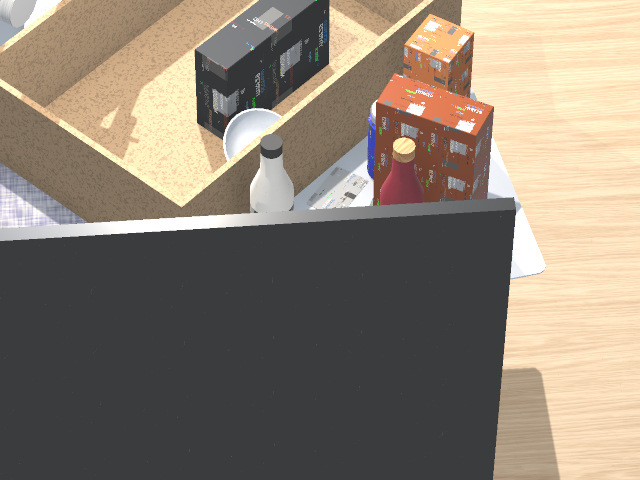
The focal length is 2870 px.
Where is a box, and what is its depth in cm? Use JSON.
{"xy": [437, 139], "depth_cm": 389.0}
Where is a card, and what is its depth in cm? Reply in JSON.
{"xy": [337, 190], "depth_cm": 409.8}
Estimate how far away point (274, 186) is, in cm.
388.1
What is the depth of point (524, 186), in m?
5.169
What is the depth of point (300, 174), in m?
4.069
